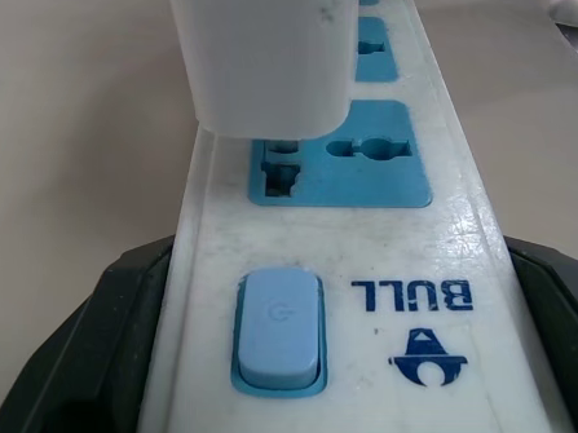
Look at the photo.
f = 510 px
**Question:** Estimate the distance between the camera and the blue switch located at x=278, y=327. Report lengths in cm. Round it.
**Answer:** 7

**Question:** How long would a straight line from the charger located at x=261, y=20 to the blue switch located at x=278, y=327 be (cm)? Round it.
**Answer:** 4

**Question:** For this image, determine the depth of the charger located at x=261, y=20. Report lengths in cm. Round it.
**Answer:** 6

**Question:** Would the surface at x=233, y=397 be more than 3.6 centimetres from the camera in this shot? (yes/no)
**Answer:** yes

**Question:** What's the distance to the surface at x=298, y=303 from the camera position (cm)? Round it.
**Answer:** 7

